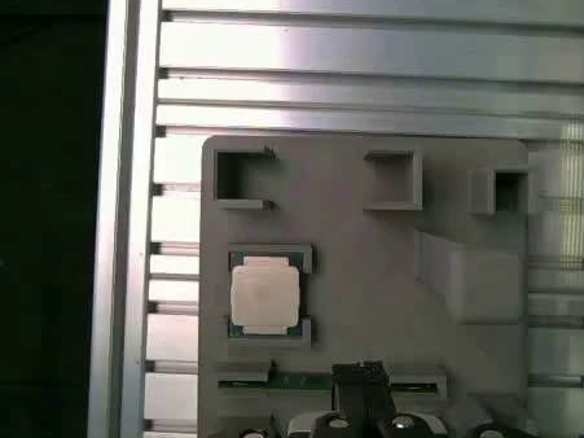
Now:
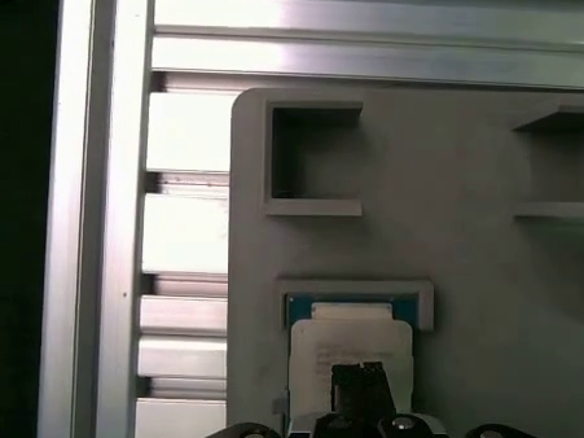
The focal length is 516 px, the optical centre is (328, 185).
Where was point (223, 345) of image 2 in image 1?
[196, 282]
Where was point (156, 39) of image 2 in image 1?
[159, 106]
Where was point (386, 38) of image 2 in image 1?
[293, 104]
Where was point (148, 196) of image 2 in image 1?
[154, 198]
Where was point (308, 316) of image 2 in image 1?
[242, 264]
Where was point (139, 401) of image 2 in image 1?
[149, 317]
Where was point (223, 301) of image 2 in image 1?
[196, 257]
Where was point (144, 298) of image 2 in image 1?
[152, 256]
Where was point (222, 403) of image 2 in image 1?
[196, 317]
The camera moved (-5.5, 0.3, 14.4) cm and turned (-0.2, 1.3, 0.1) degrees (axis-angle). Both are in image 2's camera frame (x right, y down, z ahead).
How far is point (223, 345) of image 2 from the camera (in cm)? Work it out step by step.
Same point in image 1: (196, 282)
Lens distortion: small
With the camera's turn undone = (196, 282) rotated by (0.2, -1.3, -0.1) degrees = (184, 281)
Parallax in y = 281 − 345 = -64 px
Pixels from centre = 281 − 185 = 96 px
Depth = (focal length × move down − pixels from centre × move ahead) ÷ parallax = (516 × 0.3 − 96 × 14.4) ÷ (-64) = (154.8 − 1382.4) ÷ (-64) = -1227.6 ÷ (-64) = 19.2 cm
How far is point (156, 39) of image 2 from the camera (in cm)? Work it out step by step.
Same point in image 1: (159, 106)
Lens distortion: small
With the camera's turn undone = (159, 106) rotated by (0.2, -1.3, -0.1) degrees = (146, 104)
Parallax in y = 104 − 39 = 65 px
Pixels from centre = 104 − 185 = -81 px
Depth = (focal length × move down − pixels from centre × move ahead) ÷ parallax = (516 × 0.3 − (-81) × 14.4) ÷ 65 = (154.8 − (-1166.4)) ÷ 65 = 1321.2 ÷ 65 = 20.3 cm
